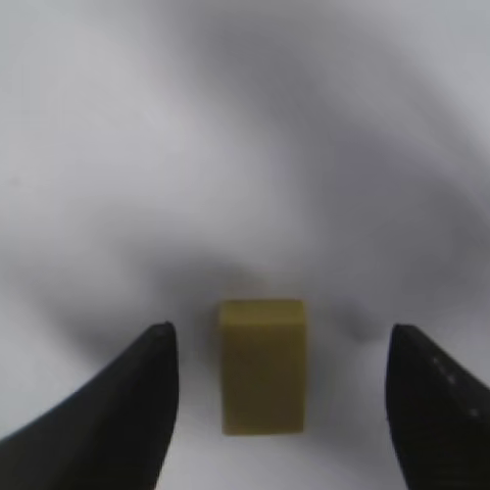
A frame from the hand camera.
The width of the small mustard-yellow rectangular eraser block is 2.1 centimetres.
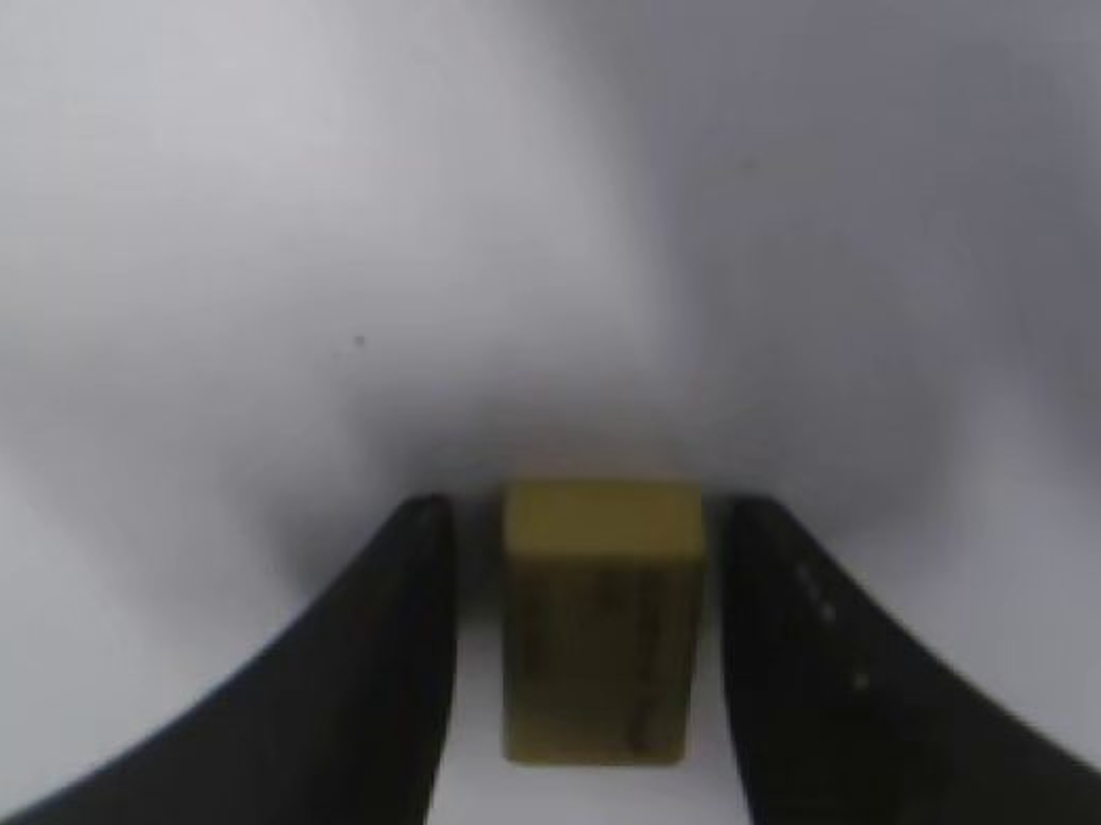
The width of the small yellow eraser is 2.1 centimetres.
